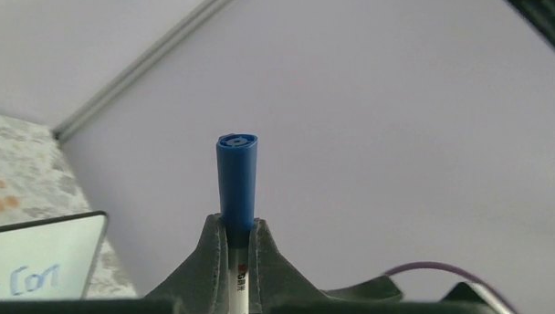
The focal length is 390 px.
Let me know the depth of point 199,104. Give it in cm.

90.8

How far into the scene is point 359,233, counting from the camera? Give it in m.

0.800

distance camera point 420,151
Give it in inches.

31.3

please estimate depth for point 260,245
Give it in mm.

110

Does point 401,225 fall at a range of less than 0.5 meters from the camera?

no

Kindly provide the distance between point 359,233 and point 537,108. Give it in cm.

40.0

